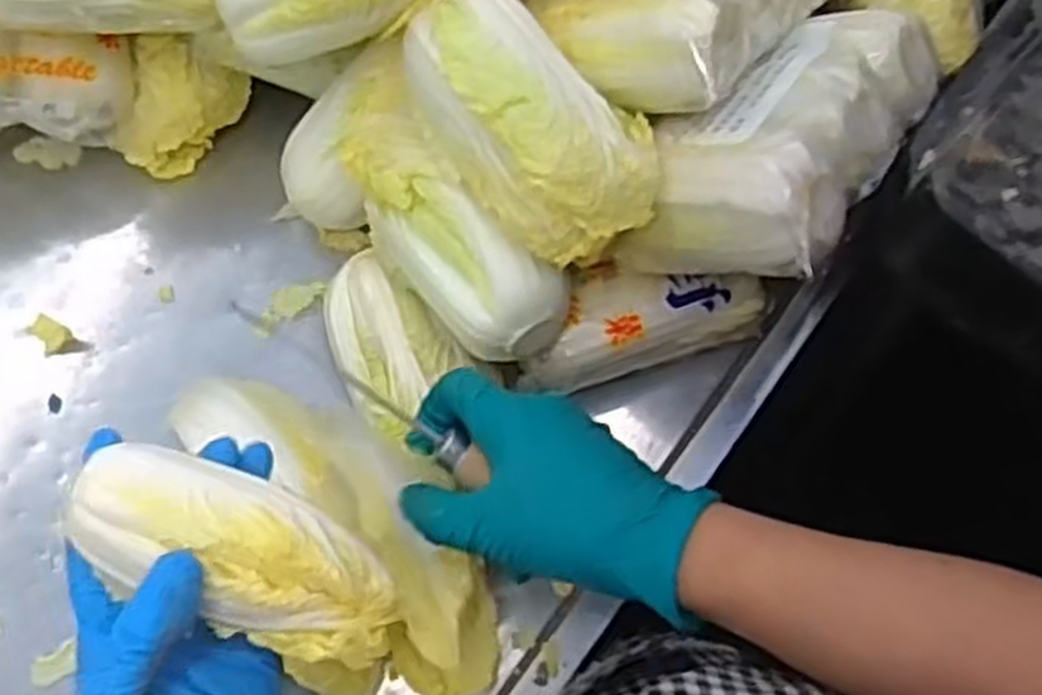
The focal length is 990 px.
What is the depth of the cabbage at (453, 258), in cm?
49.2
